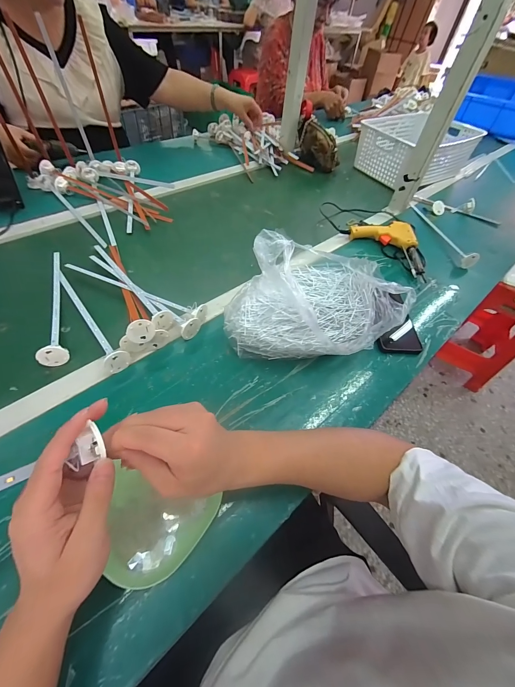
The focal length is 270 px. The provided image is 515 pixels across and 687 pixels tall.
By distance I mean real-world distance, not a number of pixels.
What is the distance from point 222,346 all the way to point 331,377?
186mm

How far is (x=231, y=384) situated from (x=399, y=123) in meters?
1.396

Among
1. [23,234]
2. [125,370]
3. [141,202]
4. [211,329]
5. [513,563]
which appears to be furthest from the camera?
[141,202]

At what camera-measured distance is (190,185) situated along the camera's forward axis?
2.594 ft

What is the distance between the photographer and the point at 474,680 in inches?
6.64

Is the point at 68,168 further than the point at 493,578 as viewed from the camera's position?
Yes

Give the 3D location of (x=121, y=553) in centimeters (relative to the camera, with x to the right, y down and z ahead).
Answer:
(-14.0, 21.7, 28.3)

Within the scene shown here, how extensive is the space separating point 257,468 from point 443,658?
0.608 ft

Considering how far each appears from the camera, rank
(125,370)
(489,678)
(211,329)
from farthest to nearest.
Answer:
(211,329), (125,370), (489,678)

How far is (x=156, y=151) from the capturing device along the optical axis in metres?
1.131

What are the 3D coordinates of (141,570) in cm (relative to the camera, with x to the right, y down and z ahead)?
(-11.8, 23.0, 27.8)

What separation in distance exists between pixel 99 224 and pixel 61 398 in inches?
17.76

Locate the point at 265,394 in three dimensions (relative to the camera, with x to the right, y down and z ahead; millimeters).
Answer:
(12, 77, 414)

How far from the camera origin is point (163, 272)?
565 millimetres

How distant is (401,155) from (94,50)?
1008 mm

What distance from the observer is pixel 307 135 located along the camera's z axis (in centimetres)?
90.6

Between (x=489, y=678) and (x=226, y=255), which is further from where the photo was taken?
(x=226, y=255)

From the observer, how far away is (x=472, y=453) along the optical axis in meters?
1.184

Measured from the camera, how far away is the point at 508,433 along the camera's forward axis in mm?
1266

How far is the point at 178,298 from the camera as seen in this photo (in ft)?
1.700

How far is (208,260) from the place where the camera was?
1.959 feet

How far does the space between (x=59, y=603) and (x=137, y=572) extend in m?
0.099

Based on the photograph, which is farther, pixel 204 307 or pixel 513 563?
pixel 204 307
